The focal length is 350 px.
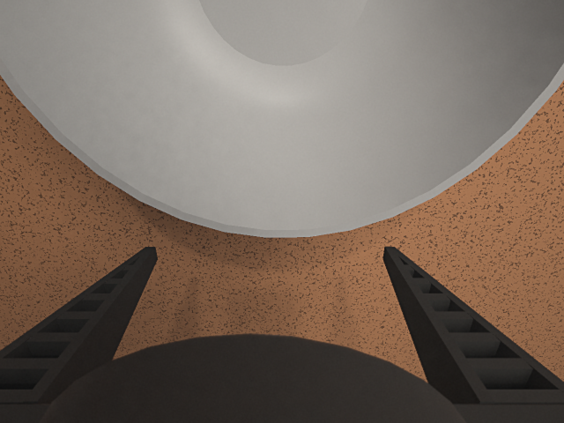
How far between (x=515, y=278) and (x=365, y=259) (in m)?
0.091

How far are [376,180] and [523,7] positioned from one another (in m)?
0.066

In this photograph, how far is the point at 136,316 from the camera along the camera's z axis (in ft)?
0.704

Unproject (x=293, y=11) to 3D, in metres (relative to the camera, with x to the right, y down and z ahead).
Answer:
(0.004, -0.077, 0.134)

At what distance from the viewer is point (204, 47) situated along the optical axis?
0.138m

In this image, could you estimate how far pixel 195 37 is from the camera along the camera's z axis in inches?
5.38

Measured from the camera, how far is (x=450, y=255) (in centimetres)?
19.5

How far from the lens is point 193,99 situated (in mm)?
137

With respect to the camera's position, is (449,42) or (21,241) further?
(21,241)

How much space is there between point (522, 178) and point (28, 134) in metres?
0.236

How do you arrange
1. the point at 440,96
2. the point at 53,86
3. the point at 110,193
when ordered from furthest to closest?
the point at 110,193, the point at 440,96, the point at 53,86

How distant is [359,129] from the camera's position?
0.451 ft

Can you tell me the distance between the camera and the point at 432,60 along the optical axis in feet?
0.416

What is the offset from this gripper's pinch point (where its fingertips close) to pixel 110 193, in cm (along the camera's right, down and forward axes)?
(-8.2, -2.3, 5.5)

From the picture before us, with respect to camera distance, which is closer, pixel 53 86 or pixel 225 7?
pixel 53 86

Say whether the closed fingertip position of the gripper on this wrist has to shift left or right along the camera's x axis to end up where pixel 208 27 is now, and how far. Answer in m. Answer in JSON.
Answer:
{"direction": "left", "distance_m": 0.025}

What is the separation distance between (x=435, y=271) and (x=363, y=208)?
0.108m

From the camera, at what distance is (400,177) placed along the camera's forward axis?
121 mm

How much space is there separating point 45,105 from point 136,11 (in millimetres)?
51

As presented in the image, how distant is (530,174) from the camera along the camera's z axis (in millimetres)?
172

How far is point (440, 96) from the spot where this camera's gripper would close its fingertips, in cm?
8.1

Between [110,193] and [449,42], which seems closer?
[449,42]

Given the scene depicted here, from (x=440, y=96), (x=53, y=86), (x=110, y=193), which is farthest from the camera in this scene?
(x=110, y=193)

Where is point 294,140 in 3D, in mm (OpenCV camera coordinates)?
(5, -29, 142)

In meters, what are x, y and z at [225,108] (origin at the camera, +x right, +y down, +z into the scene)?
(-0.023, -0.042, 0.142)

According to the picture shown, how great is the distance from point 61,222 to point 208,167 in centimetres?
10.4
